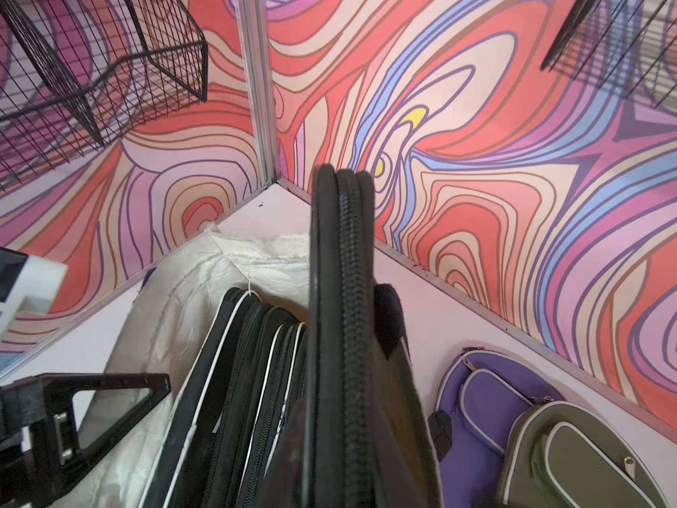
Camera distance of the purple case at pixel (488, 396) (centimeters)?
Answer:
39.0 centimeters
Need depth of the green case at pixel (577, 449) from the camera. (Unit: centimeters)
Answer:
34.4 centimeters
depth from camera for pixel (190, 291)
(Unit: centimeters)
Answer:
28.1 centimeters
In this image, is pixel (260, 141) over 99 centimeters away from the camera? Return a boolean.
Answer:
false
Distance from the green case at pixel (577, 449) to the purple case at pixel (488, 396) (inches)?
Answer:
3.9 inches
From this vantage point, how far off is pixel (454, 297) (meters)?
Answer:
0.531 meters
